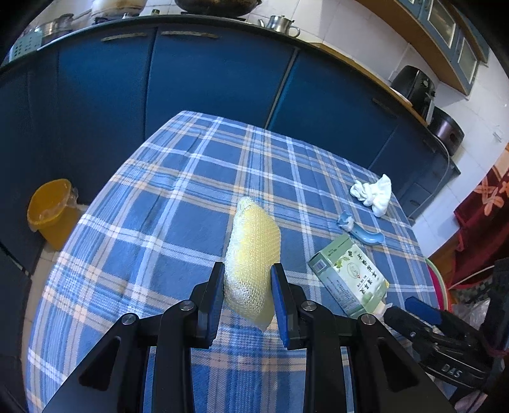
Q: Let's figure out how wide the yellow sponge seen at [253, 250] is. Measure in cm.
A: ~2.8 cm
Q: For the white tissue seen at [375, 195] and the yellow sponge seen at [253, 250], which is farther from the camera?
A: The white tissue
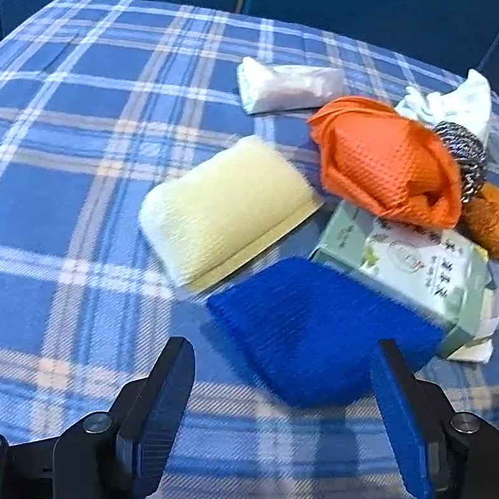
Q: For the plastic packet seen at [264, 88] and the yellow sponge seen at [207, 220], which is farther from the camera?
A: The plastic packet
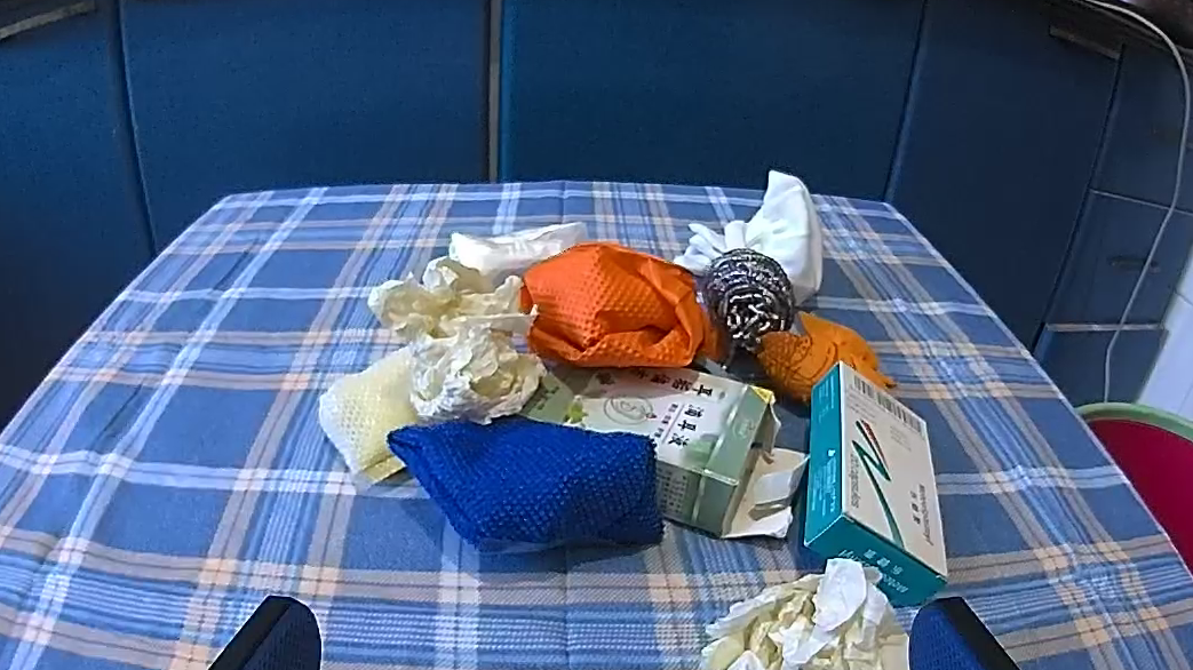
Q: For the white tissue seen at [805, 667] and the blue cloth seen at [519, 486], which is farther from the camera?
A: The blue cloth
